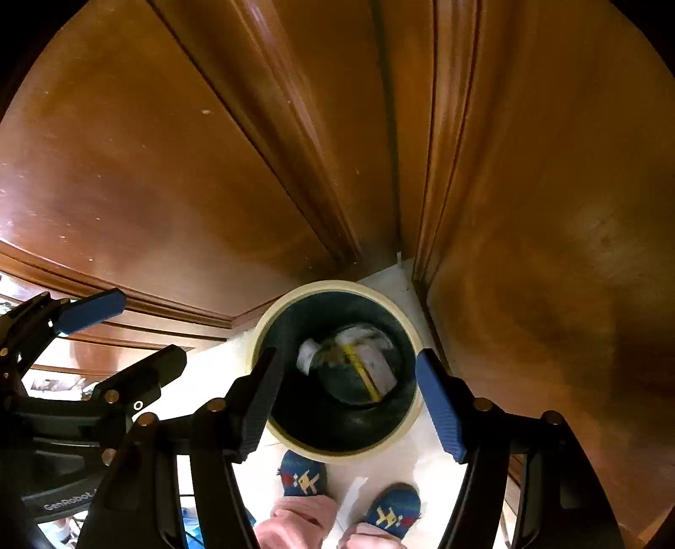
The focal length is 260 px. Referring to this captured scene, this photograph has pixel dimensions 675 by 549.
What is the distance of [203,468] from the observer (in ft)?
0.166

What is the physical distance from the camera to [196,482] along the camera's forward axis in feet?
0.150

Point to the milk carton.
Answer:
(308, 355)

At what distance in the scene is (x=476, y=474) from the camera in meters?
0.050

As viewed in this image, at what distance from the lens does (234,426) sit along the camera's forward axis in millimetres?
73
